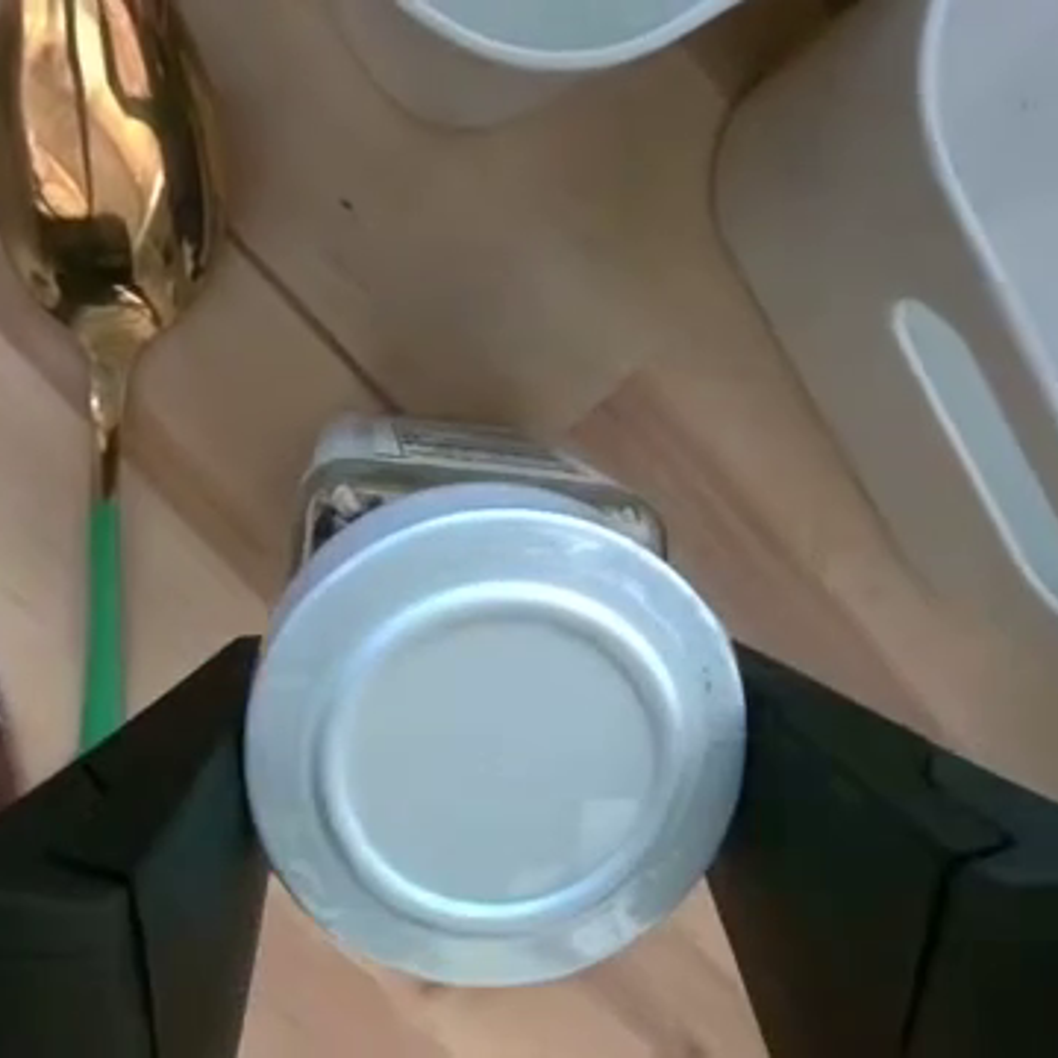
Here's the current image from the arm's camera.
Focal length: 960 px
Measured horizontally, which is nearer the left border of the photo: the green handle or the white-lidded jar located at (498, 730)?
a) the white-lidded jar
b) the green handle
b
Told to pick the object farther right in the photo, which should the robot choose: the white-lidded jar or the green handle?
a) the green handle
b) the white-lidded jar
b
